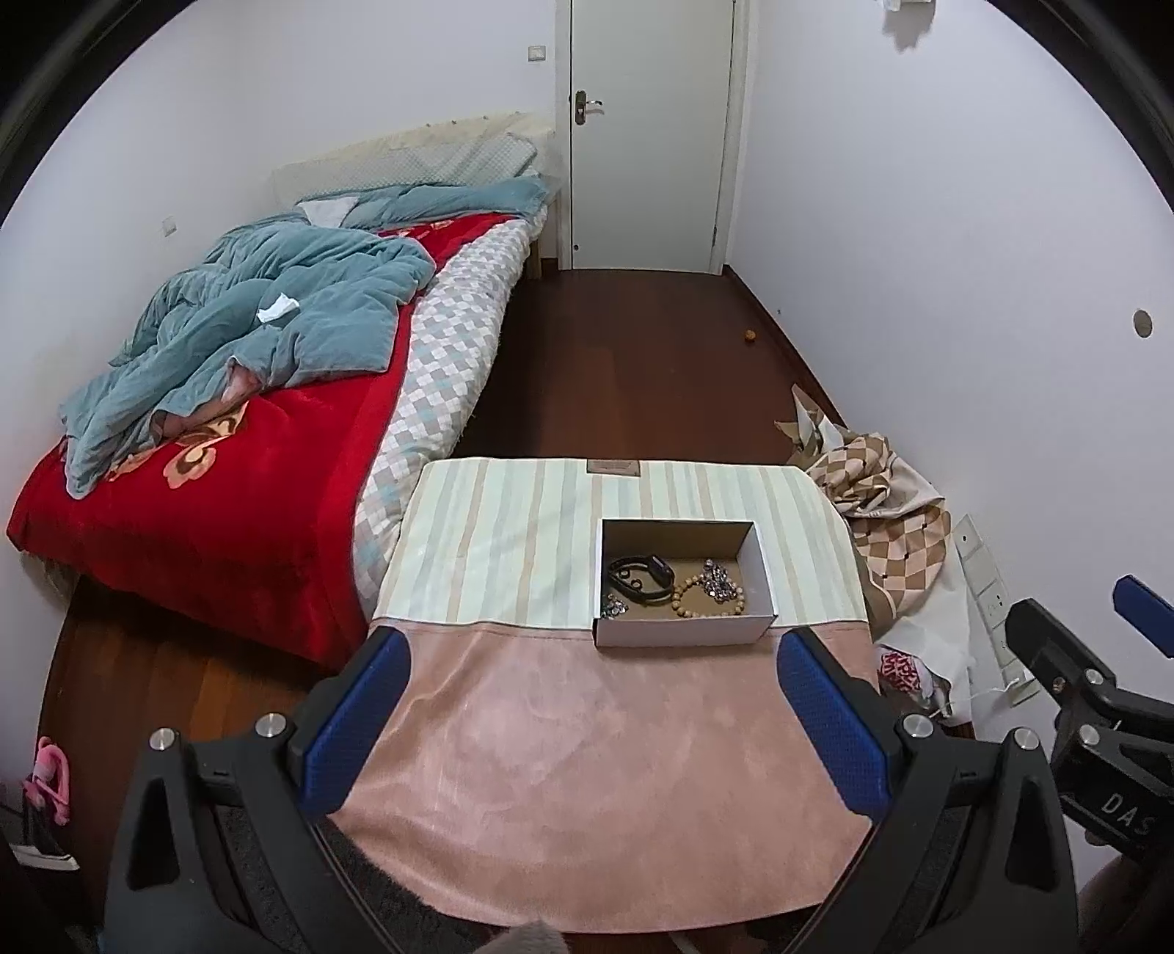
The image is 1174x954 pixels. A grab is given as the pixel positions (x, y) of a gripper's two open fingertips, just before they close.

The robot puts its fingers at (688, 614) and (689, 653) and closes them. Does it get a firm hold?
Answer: Yes

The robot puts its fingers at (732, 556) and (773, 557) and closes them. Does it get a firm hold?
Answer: Yes

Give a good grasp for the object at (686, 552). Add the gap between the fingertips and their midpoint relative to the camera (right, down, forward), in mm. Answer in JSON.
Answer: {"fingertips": [[690, 655], [690, 612]], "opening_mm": 46, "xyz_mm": [97, 131, 419]}

